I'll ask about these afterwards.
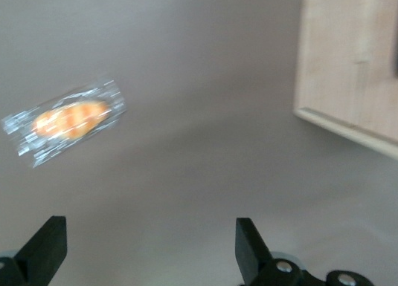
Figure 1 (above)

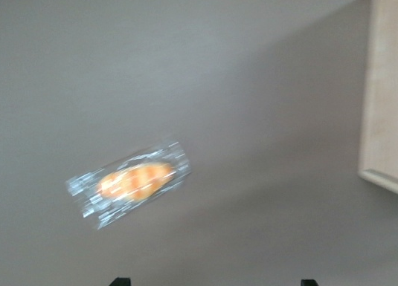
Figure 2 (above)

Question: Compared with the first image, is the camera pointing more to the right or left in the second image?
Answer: Left.

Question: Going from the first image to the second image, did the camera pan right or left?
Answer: Left.

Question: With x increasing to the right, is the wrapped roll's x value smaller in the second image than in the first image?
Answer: No.

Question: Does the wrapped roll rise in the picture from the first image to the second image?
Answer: No.

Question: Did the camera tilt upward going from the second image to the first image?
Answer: No.

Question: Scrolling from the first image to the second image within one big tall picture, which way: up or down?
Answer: Up.

